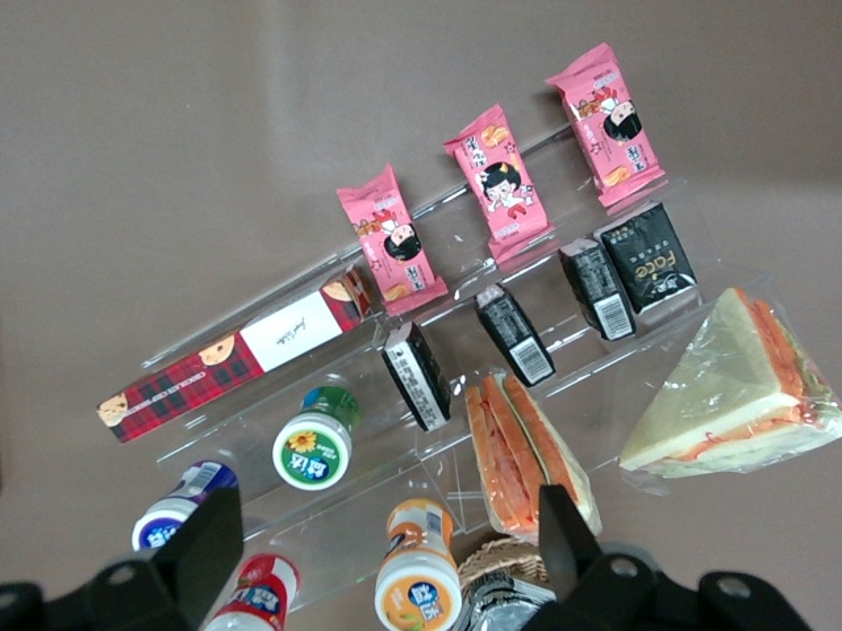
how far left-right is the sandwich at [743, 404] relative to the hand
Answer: Around 18.9 centimetres to the right.
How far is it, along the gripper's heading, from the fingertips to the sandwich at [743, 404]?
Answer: 13.1 centimetres in the pointing direction.
